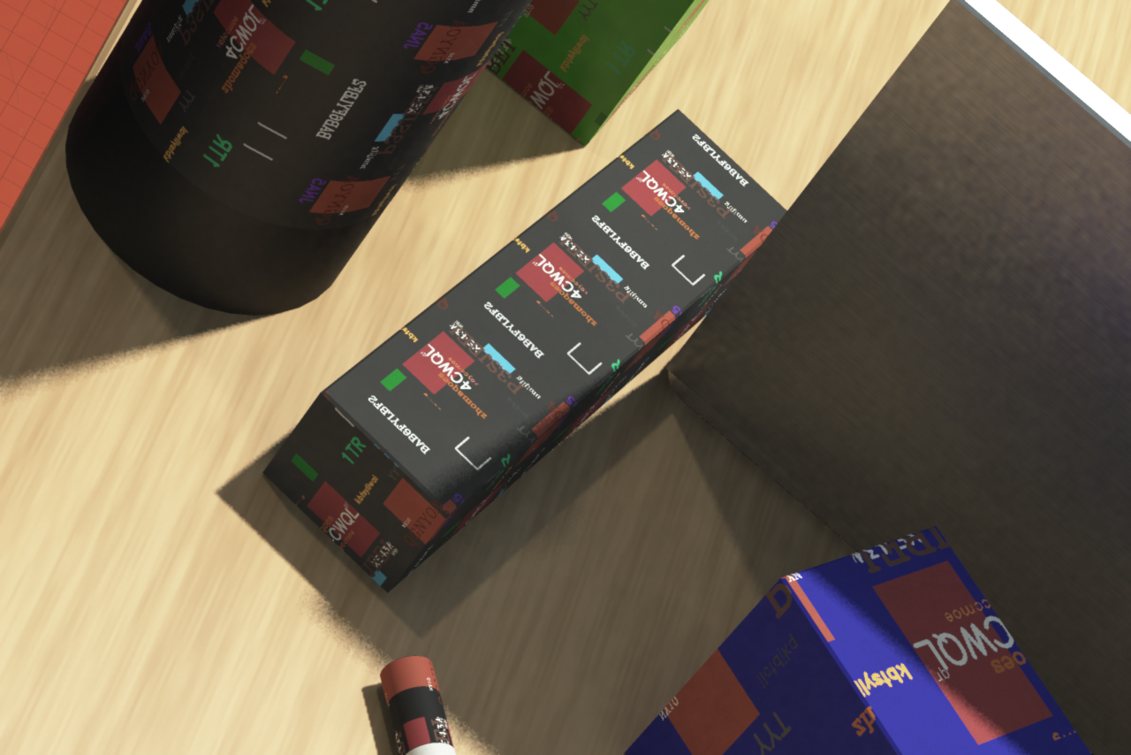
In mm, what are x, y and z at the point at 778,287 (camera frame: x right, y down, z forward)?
(59, -25, 1177)

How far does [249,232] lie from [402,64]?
0.253 feet

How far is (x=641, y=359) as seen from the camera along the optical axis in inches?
47.84

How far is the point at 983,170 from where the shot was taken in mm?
1087

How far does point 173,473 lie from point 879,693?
0.661 ft

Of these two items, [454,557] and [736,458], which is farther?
[736,458]

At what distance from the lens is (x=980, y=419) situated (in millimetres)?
1161

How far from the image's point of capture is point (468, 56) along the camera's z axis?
111.6 centimetres

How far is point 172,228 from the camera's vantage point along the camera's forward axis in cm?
115.9

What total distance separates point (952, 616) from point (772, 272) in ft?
0.397

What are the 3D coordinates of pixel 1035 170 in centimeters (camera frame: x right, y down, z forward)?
(11.9, -5.3, 107.5)

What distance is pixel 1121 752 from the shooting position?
122.8 cm

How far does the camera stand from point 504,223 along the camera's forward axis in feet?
4.118

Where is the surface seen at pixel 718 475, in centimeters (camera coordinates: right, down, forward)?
(4.5, 2.8, 123.4)

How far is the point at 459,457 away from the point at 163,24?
141 millimetres

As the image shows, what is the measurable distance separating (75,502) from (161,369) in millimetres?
58

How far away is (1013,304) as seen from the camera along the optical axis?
1.117 meters

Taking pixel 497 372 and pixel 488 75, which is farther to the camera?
pixel 488 75

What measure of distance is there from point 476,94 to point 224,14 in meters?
0.182

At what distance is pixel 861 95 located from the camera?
137.0cm
